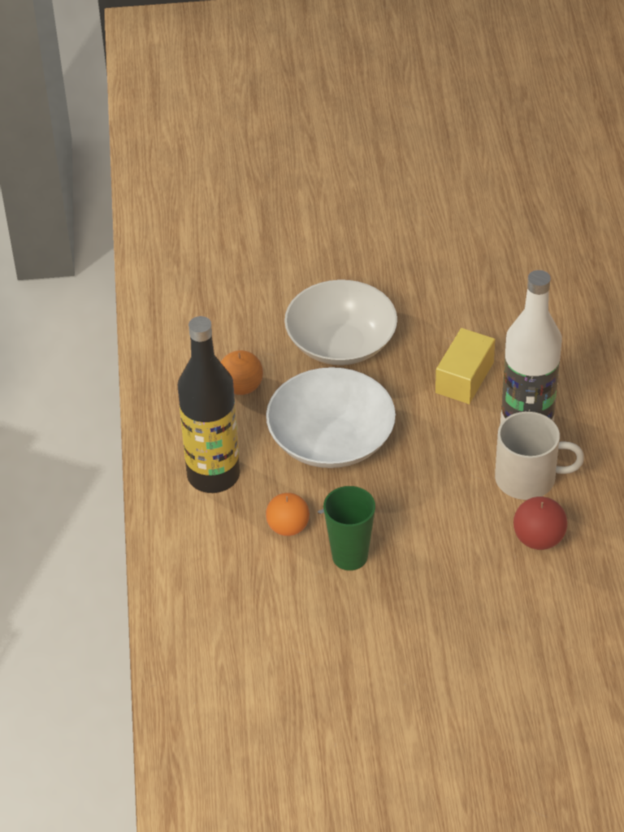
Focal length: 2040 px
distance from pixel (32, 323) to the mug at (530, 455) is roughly 1.61 m
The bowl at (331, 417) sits 2.95 m from the camera.
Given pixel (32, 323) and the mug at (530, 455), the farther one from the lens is pixel (32, 323).
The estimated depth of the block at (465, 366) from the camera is 2.95 m.
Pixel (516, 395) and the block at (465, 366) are 0.13 m apart.
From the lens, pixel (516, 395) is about 2.84 m away.
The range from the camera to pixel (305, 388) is 2.96 m.
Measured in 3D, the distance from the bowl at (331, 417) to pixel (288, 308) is 0.19 m.
